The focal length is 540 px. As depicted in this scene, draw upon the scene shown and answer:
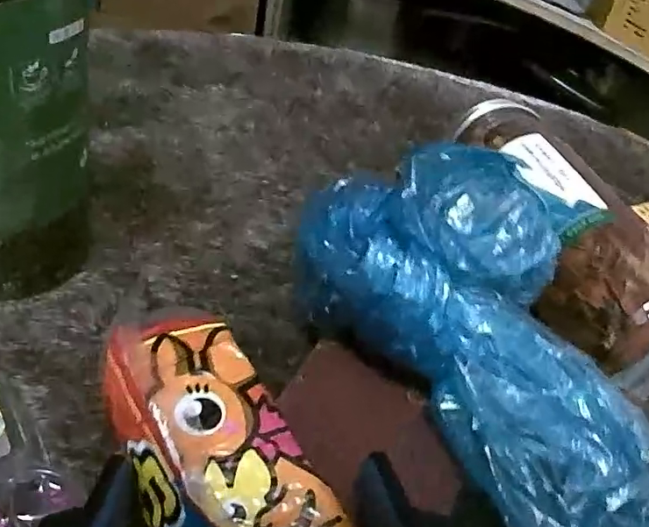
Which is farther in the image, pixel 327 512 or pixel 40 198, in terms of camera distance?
pixel 40 198

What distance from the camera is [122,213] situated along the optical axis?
196 mm

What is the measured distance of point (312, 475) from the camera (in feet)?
0.345

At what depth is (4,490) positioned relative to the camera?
0.330 ft

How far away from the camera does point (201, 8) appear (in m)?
0.561

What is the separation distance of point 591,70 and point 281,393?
0.936m

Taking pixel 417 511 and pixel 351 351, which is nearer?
pixel 417 511

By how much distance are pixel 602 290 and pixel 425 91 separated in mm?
206

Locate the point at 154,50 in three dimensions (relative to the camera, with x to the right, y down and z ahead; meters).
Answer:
(-0.096, -0.130, 0.296)

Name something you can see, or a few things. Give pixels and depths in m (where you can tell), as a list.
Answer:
- crumpled blue plastic bag (474,357): 0.131 m
- orange snack packet (246,523): 0.094 m
- toppled glass jar (605,269)

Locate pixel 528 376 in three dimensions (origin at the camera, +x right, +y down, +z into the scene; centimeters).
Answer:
(5.3, 2.7, 12.9)

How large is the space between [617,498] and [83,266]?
0.178 m

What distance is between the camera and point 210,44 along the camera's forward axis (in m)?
0.314

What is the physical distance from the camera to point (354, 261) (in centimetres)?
13.4

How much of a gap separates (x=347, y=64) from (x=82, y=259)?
8.96 inches

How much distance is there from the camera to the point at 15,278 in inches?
5.91

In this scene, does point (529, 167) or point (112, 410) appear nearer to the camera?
point (112, 410)

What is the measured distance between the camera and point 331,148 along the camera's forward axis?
0.262 meters
